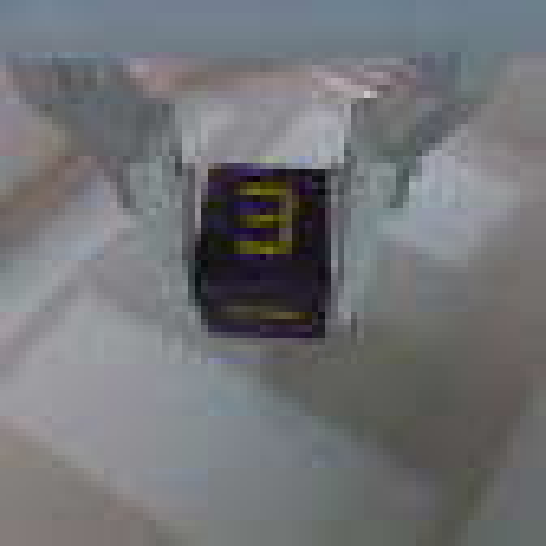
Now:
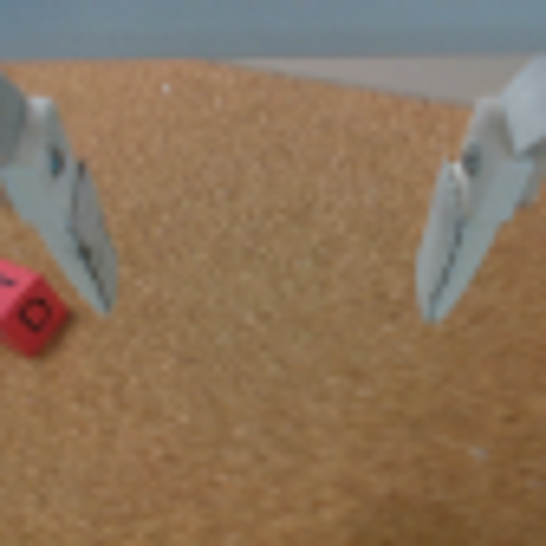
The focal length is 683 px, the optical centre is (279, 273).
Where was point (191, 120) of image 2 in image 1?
out of view
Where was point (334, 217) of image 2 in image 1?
out of view
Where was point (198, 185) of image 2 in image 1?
out of view
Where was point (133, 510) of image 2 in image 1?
out of view
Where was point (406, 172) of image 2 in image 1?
out of view
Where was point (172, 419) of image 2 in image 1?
out of view
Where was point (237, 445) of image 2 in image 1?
out of view
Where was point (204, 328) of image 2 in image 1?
out of view
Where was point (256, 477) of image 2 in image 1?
out of view
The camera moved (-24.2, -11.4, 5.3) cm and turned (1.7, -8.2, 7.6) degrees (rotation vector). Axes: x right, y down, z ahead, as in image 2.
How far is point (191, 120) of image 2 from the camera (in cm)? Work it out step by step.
In image 1: out of view, so can't triangulate
Estimated depth: about 48.2 cm
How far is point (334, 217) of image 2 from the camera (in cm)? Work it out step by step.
In image 1: out of view, so can't triangulate
Estimated depth: about 39.3 cm
